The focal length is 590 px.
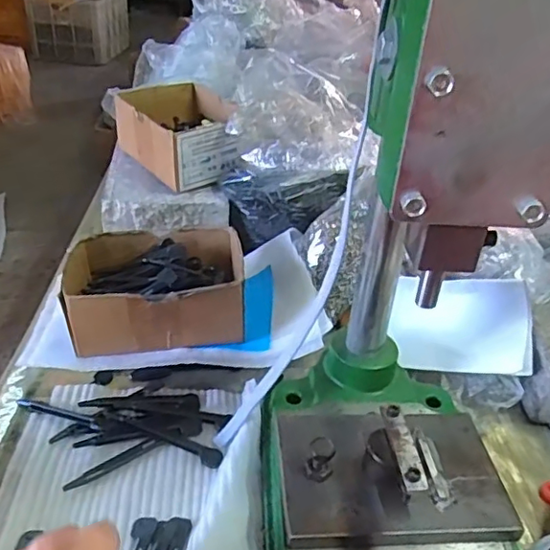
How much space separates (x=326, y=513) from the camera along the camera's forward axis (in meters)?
0.367

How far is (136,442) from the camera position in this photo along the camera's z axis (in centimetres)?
46.4

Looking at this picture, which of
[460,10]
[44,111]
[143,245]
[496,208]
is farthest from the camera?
[44,111]

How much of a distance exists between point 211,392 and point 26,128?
6.831ft

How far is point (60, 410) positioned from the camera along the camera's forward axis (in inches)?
19.04

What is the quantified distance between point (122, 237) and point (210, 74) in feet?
1.700

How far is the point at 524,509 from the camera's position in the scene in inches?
17.36

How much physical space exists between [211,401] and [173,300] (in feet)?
0.307

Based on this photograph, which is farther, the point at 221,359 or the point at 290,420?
the point at 221,359

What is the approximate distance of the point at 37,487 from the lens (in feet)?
1.383

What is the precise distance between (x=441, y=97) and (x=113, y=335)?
1.230 ft

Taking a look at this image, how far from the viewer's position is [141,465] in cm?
44.7

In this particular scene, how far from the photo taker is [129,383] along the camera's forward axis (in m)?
0.523

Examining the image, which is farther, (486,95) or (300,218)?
(300,218)

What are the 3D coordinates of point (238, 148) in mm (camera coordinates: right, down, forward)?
(-42, -143, 660)

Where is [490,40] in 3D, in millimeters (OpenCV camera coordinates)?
(87, -94, 236)

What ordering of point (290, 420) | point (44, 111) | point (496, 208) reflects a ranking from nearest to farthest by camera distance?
point (496, 208) → point (290, 420) → point (44, 111)

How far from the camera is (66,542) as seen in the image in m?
0.292

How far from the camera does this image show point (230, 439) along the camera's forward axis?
46.5cm

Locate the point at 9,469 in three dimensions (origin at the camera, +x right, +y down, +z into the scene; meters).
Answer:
(-0.197, 0.144, 0.433)

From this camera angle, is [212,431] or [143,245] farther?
[143,245]

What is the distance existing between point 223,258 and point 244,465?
0.802 ft

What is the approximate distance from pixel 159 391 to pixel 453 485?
0.252 meters
